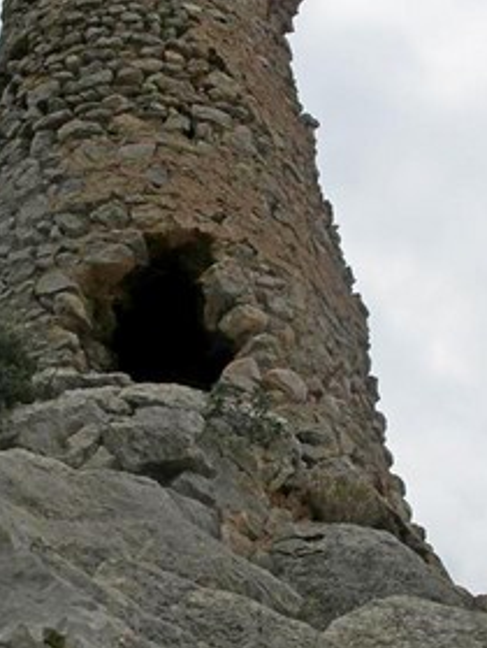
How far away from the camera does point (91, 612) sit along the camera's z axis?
10.2ft

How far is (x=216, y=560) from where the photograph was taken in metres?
4.52

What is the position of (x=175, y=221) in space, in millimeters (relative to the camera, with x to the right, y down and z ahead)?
(-338, -502, 7364)

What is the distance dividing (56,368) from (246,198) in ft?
4.98

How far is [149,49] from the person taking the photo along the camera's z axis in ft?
26.5

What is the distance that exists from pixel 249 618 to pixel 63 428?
184cm

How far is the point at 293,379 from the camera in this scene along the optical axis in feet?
23.1

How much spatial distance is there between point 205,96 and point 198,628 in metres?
4.59

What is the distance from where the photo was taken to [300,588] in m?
5.24

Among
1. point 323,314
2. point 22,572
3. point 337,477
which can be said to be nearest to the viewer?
point 22,572

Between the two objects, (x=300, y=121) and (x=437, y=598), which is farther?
(x=300, y=121)

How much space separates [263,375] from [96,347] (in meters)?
0.88

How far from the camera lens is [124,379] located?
21.3 feet

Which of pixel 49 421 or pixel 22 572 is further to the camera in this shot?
pixel 49 421

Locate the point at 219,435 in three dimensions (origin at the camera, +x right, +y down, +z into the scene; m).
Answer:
(-0.10, 0.45, 5.97)

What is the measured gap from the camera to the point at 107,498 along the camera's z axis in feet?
15.0

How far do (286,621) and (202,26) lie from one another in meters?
4.85

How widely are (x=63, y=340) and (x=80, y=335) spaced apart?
0.22 m

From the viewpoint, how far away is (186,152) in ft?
25.3

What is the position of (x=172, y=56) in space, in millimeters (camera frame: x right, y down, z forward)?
(-380, -1431, 8077)

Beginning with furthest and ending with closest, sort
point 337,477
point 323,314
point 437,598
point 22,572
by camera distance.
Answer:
point 323,314 → point 337,477 → point 437,598 → point 22,572

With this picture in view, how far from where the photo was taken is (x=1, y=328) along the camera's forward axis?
6.93 metres

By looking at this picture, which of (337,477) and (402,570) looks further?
(337,477)
